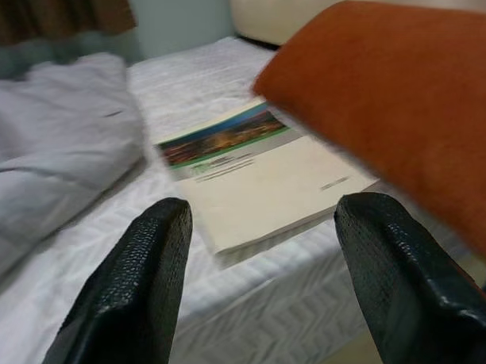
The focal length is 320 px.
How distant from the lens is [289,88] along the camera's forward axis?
0.52 m

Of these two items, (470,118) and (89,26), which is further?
(89,26)

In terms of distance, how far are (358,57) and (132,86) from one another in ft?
1.97

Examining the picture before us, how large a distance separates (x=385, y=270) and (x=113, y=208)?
365 millimetres

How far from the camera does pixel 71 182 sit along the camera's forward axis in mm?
366

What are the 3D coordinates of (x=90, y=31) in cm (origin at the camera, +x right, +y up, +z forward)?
(-45.5, 44.9, 95.3)

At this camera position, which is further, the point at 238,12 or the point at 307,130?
the point at 238,12

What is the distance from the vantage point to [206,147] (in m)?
0.48

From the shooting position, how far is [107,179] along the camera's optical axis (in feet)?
1.32

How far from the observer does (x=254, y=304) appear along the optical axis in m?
0.31

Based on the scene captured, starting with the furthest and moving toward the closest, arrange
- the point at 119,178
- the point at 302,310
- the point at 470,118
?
1. the point at 119,178
2. the point at 302,310
3. the point at 470,118

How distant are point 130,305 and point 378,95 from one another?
38.2cm

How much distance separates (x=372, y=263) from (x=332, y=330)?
0.35m

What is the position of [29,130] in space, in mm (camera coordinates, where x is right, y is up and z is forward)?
(-381, 91, 573)

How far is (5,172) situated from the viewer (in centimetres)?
34.7

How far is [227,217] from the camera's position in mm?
348

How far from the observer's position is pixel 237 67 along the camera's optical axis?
830mm
